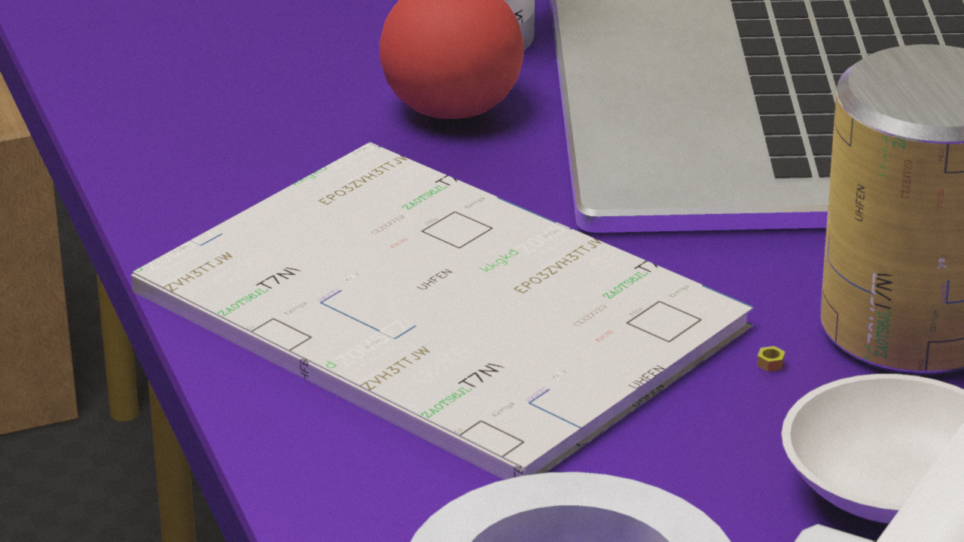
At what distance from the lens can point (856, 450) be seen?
0.984 m

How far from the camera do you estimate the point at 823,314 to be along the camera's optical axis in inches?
41.40

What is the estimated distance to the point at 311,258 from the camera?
109.1 centimetres

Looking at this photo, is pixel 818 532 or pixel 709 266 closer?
pixel 818 532

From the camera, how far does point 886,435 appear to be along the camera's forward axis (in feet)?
3.247

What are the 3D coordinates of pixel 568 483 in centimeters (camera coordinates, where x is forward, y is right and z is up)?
(93.4, 3.0, -7.5)

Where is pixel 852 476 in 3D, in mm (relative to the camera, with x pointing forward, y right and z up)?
(970, 135, -75)

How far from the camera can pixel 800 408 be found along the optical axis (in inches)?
38.45

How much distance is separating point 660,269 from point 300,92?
0.761 feet

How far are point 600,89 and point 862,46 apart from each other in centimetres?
13.1

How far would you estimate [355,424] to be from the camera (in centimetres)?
100.7

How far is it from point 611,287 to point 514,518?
0.572 feet

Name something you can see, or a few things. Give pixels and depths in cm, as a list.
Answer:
- book (445, 309): 105.8 cm

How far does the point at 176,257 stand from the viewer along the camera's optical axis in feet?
3.585

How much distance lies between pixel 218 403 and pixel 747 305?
21.3 cm

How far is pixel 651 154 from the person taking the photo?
1.157m

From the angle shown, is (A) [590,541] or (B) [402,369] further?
(B) [402,369]

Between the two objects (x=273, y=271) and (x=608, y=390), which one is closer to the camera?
(x=608, y=390)
